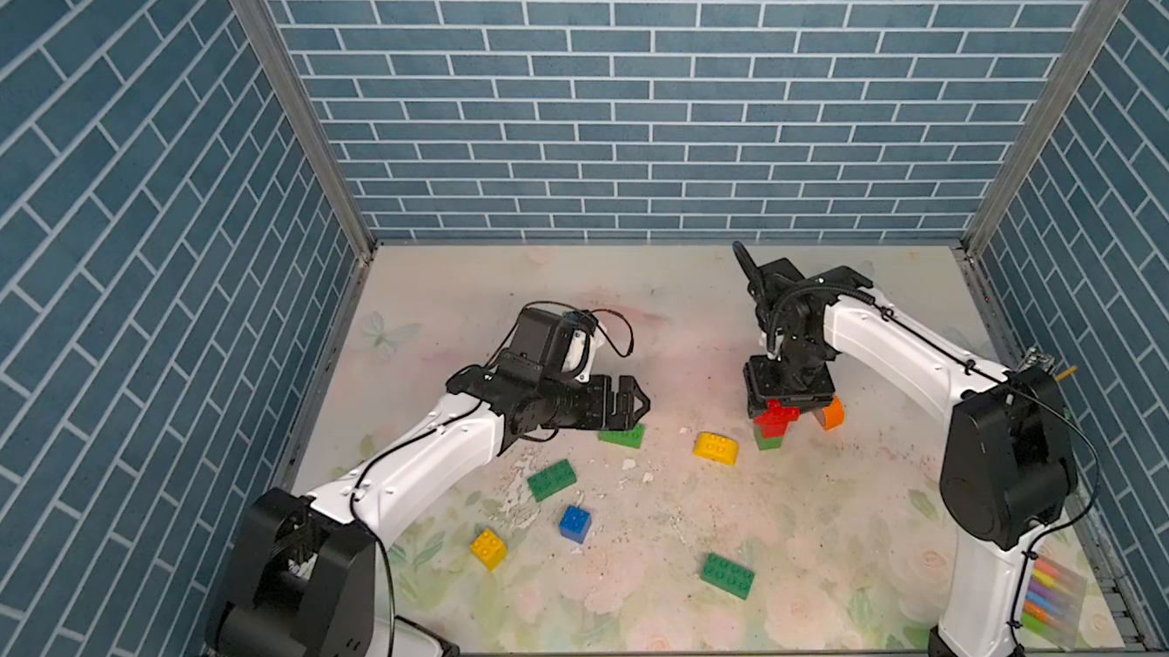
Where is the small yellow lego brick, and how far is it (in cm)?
(492, 551), 83.3 cm
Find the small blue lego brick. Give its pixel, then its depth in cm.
(575, 523), 85.6 cm
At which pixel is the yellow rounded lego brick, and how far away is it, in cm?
(709, 445), 95.0 cm
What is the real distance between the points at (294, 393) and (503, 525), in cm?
43.5
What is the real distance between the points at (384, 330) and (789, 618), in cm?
78.3
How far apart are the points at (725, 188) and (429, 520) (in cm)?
73.6
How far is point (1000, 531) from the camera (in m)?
0.518
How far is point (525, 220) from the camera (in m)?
1.240
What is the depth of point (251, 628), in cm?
44.0
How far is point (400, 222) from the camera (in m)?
1.241
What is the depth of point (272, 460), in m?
0.982
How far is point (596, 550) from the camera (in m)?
0.870
